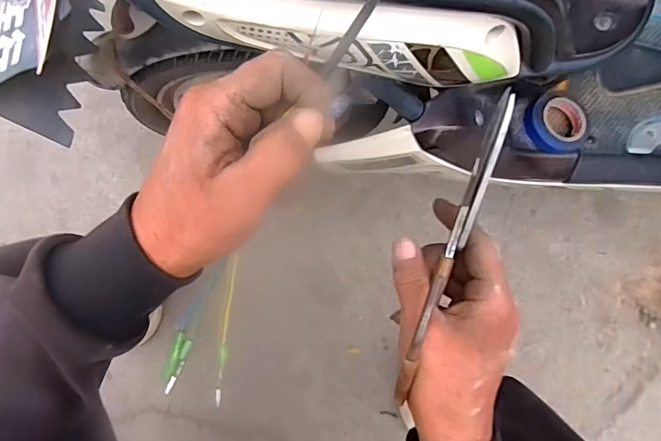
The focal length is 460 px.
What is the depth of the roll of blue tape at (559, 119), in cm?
49.9
